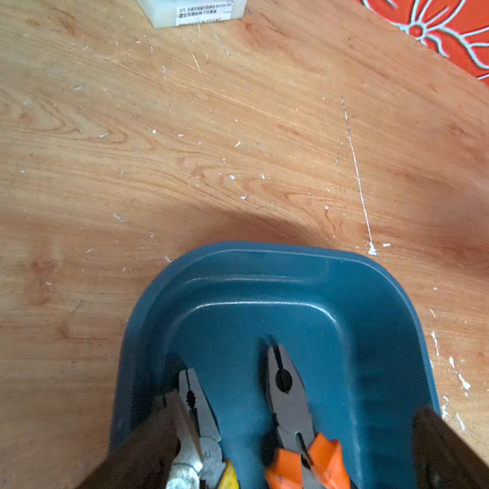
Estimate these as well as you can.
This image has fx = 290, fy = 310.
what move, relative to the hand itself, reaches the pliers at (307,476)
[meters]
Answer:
right: 0.01 m, down: 0.09 m, forward: 0.03 m
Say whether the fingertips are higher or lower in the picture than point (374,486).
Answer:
higher
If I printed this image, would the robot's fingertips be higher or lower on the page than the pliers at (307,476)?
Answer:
higher
